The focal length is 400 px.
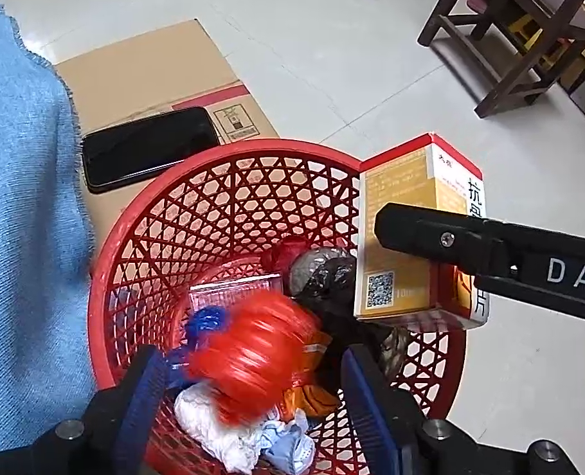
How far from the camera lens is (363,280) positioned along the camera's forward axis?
17.0 cm

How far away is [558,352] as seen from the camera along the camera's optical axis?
90.9 cm

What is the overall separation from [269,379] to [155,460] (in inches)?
3.12

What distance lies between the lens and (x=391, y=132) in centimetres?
104.5

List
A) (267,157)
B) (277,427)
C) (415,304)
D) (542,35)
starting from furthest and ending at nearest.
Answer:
1. (542,35)
2. (267,157)
3. (277,427)
4. (415,304)

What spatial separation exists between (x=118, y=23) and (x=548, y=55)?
5.446ft

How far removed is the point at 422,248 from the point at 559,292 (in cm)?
6.2

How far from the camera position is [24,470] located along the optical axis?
2.22 inches

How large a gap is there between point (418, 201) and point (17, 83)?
0.834ft

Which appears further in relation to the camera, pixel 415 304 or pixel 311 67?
pixel 311 67

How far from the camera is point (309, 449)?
0.23 metres

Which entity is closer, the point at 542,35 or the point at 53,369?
the point at 53,369

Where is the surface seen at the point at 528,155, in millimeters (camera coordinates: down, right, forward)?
(-281, 809, 1155)

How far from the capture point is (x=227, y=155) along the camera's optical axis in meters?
0.26

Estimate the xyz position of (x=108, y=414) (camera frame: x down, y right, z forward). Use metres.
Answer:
(0.040, -0.041, 0.076)

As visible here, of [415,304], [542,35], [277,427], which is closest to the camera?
[415,304]

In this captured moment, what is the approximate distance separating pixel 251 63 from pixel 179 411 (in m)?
1.02

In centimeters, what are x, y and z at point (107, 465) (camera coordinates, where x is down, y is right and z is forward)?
(4.6, -3.6, 6.3)

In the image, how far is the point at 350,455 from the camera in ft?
0.79

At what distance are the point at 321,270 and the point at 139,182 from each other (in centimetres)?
20.8

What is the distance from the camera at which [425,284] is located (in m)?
0.15

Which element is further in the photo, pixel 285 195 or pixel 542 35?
pixel 542 35

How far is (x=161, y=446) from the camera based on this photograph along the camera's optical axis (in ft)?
0.61
